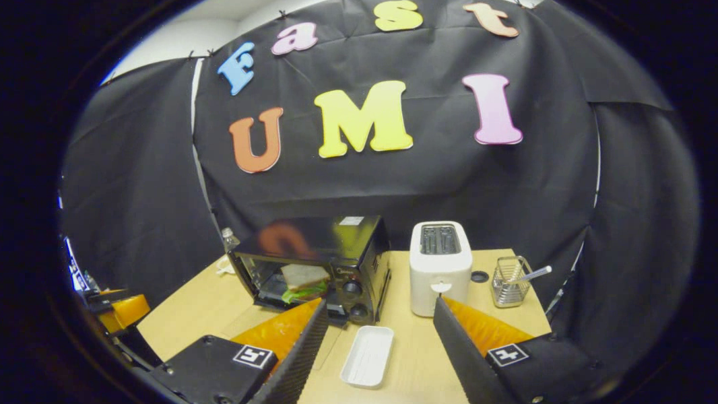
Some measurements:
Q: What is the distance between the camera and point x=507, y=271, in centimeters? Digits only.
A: 38
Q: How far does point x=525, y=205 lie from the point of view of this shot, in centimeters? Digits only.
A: 59
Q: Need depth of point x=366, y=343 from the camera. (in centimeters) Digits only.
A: 33
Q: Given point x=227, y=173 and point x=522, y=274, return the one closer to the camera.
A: point x=522, y=274
